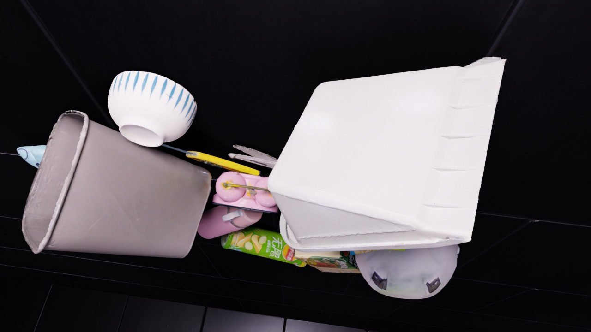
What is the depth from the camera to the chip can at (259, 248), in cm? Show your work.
Edge pixels: (221, 242), (306, 263)
Actual size across the view ≈ 21.9 cm
Size in the image = √((306 - 221)² + (263 - 242)²) = 88 px
Focal length ≈ 420 px
Distance = focal length · actual size / size in the image = 420 · 21.9 / 88 = 104.5 cm
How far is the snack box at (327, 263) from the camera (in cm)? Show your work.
Edge pixels: (294, 257), (354, 258)
Actual size across the view ≈ 14.5 cm
Size in the image = √((354 - 294)² + (258 - 257)²) = 60 px
Distance = focal length · actual size / size in the image = 420 · 14.5 / 60 = 101.5 cm
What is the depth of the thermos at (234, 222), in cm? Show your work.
Edge pixels: (197, 232), (261, 212)
Actual size across the view ≈ 14.5 cm
Size in the image = √((261 - 197)² + (232 - 212)²) = 67 px
Distance = focal length · actual size / size in the image = 420 · 14.5 / 67 = 90.9 cm
